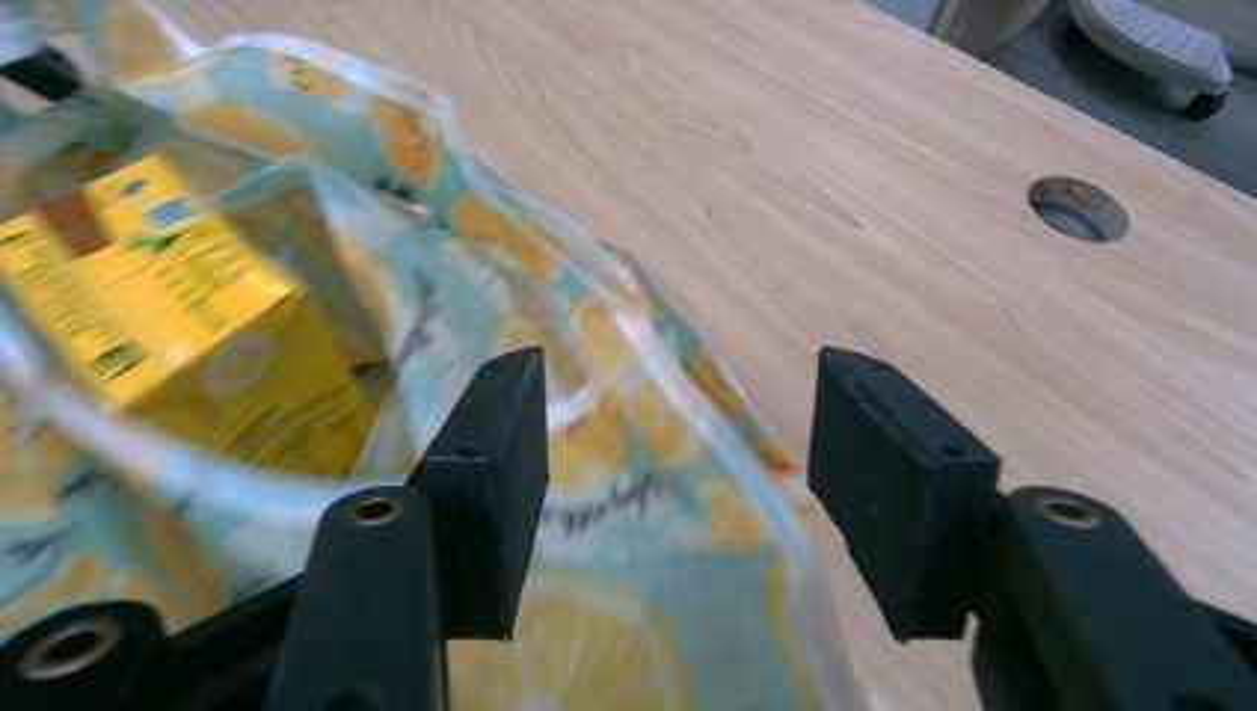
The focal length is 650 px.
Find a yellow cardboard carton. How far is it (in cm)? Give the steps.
Position in the image: (191, 333)
Endpoints: (119, 407), (258, 253)
Span in pixels = sqrt((258 - 119)^2 + (407 - 253)^2) = 207 px
Physical span ≈ 4.0 cm
Depth = focal length * physical span / span in pixels = 650 * 4.0 / 207 = 12.6 cm
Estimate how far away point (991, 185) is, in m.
0.334
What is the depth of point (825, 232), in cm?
30.6
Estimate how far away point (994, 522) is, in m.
0.070
